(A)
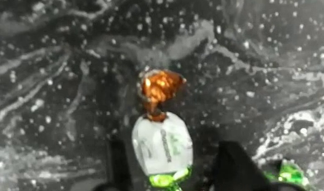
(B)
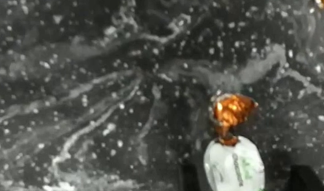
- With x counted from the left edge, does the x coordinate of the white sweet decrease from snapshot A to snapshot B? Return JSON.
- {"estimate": "no"}
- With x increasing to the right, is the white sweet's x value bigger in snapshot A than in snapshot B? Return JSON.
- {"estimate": "no"}
